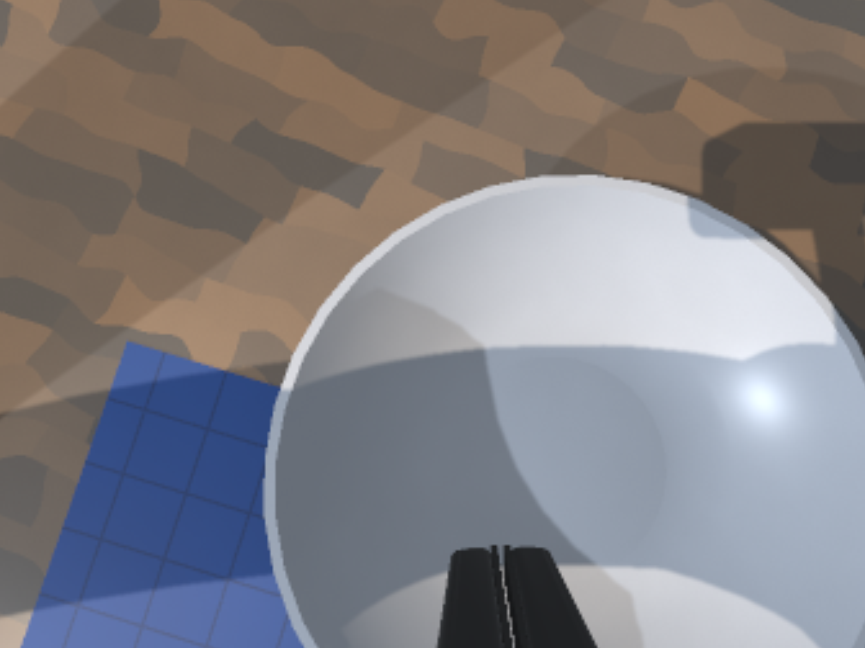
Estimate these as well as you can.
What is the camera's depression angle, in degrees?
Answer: 83°
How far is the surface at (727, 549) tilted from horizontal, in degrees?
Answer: 38°
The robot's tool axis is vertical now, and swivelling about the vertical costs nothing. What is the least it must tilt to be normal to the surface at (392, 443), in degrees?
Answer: 34°
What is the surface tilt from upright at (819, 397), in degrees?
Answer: 35°
